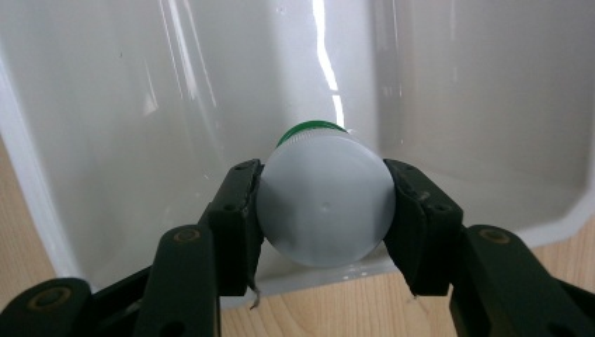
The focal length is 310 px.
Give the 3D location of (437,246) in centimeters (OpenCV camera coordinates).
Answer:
(3.3, 1.9, 7.2)

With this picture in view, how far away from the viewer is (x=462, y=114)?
0.586ft

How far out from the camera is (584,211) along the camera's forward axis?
10.1cm

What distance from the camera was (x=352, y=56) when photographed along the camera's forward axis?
0.674 feet

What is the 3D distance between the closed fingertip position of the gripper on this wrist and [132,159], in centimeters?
9.1

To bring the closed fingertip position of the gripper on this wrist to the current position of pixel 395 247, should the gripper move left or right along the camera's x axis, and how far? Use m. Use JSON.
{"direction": "right", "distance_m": 0.019}

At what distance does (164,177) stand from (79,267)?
90 millimetres

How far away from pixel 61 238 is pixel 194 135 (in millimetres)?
127

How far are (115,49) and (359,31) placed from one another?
145 mm

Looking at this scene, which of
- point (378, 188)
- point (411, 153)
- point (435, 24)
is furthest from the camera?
point (411, 153)

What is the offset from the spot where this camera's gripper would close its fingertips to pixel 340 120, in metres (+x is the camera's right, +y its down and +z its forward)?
(0.021, -0.040, 0.101)

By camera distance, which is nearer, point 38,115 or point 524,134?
point 38,115

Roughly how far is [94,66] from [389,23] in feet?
0.570

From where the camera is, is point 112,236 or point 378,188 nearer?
point 378,188

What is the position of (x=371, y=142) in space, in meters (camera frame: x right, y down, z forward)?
(0.053, -0.018, 0.219)

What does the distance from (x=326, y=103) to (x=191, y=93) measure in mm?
90

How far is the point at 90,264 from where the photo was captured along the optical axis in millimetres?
95

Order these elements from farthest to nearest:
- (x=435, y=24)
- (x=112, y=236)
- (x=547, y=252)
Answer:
(x=547, y=252), (x=435, y=24), (x=112, y=236)

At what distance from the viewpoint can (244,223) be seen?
0.073 m

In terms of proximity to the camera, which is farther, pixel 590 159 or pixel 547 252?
pixel 547 252

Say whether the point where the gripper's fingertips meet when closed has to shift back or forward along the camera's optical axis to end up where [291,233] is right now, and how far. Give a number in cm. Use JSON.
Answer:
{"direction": "back", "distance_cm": 2.5}

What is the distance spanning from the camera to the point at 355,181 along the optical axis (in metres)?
0.085

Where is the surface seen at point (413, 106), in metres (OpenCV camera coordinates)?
(0.081, -0.043, 0.212)

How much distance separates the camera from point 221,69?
0.200 m

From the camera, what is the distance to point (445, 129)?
0.196 metres

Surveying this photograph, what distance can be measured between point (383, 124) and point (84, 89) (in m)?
0.175

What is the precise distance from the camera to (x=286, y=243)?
8.8 cm
